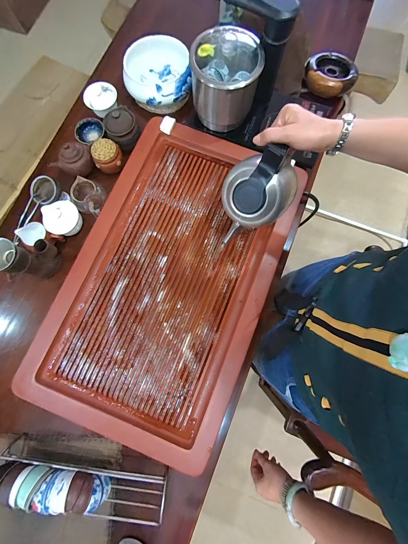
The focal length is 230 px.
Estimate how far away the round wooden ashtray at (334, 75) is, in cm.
69.3
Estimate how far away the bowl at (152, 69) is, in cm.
68.5
